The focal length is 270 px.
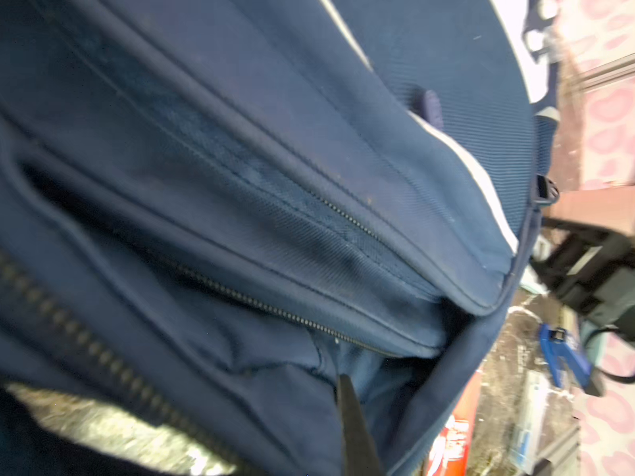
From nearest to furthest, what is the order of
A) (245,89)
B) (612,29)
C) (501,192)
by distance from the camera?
(245,89)
(501,192)
(612,29)

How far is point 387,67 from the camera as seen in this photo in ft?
0.371

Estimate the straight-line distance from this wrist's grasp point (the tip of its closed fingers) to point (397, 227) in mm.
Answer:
60

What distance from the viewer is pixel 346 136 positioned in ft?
0.280

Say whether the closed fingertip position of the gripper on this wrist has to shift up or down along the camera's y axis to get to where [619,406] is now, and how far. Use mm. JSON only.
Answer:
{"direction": "down", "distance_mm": 274}

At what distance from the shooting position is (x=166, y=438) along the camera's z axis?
5.44 inches

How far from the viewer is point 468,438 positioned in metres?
0.283

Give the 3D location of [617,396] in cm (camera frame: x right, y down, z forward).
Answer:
(62.4, 30.7, 52.2)

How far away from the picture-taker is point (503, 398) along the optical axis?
0.348 metres

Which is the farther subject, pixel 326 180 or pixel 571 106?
pixel 571 106

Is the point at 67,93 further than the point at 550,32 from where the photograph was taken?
No

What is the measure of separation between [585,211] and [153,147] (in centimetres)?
59.7

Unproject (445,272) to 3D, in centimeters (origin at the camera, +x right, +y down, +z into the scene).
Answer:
(5.8, 1.4, 11.7)

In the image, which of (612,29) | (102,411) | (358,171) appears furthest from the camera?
(612,29)

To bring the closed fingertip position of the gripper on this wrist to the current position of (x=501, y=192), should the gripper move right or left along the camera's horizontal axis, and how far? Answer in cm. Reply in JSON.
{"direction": "right", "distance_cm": 11.5}

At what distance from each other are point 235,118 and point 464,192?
0.347ft

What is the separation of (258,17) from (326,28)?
0.060ft

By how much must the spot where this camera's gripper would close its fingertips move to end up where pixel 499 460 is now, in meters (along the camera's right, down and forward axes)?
(0.239, 0.226, 0.248)

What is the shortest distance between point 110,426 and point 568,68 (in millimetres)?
834

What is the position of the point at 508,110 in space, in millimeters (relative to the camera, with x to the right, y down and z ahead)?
(126, -78, 168)

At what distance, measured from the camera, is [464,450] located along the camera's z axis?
27.7 cm

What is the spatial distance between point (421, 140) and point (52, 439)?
0.189 metres

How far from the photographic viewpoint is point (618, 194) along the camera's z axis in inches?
15.39

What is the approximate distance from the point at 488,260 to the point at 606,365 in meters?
0.692

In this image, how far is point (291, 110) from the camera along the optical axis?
73mm

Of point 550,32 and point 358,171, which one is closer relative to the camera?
point 358,171

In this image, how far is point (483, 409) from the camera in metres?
0.319
